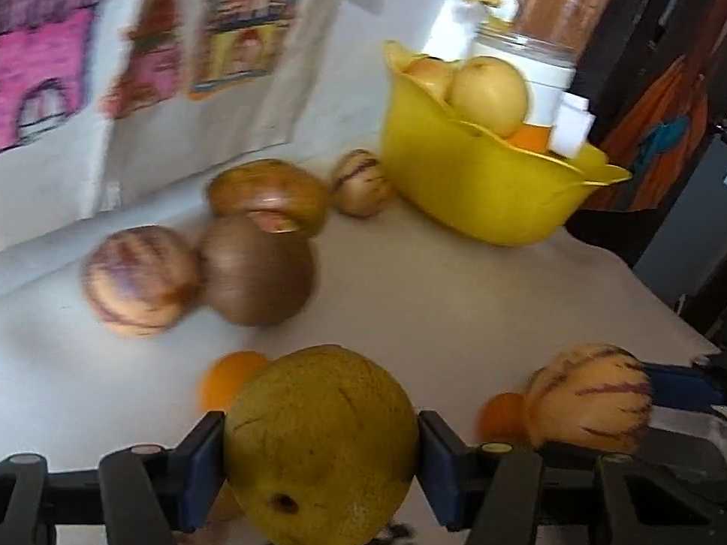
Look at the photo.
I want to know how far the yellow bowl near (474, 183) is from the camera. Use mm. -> 378
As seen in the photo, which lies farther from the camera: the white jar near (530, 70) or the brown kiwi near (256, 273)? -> white jar
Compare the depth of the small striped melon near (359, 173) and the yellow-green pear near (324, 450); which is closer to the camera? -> yellow-green pear
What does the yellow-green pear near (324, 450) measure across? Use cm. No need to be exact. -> 5
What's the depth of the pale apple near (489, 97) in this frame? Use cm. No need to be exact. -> 33
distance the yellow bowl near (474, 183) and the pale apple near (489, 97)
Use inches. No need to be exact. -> 3
